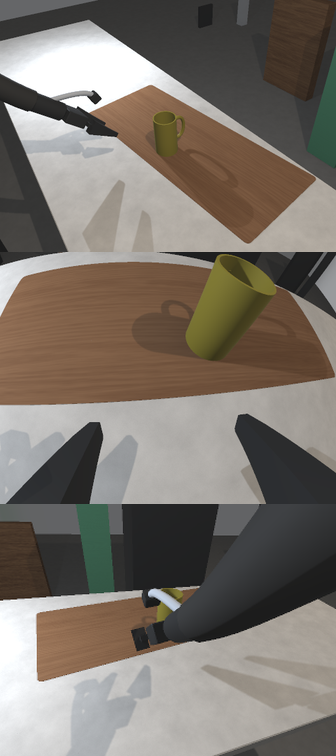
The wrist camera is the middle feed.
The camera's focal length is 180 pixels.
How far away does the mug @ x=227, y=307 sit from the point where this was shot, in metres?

Maybe 0.145 metres.

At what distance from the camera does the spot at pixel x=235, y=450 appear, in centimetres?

Estimated at 18.0 centimetres.

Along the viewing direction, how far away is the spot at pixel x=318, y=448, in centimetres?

I'd say 20.4 centimetres.

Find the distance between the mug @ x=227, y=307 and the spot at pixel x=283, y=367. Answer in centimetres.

The distance is about 17.9 centimetres.

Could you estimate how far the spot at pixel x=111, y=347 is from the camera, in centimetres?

I'd say 20.3 centimetres.

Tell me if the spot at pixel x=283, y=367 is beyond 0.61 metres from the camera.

nope

